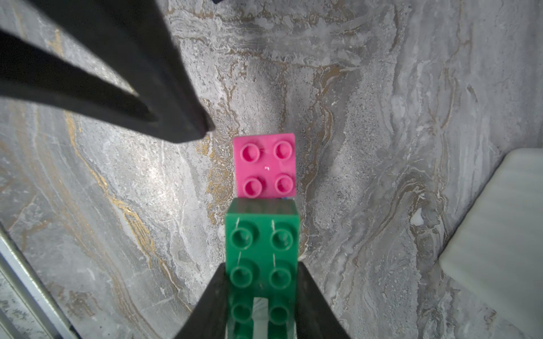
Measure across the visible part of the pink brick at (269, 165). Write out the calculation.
Physical size ≈ 2.9 cm
Opposite edges: (234, 167), (295, 165)
Size in pixels = √((295 - 234)² + (167 - 165)²) = 61 px
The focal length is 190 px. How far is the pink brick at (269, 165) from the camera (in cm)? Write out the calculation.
Distance from the camera = focal length · physical size / size in pixels = 190 · 2.9 / 61 = 9.0 cm
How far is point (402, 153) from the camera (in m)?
0.223
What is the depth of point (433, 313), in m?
0.276
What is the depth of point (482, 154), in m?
0.241
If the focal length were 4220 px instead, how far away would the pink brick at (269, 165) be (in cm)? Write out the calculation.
Distance from the camera = focal length · physical size / size in pixels = 4220 · 2.9 / 61 = 200.6 cm
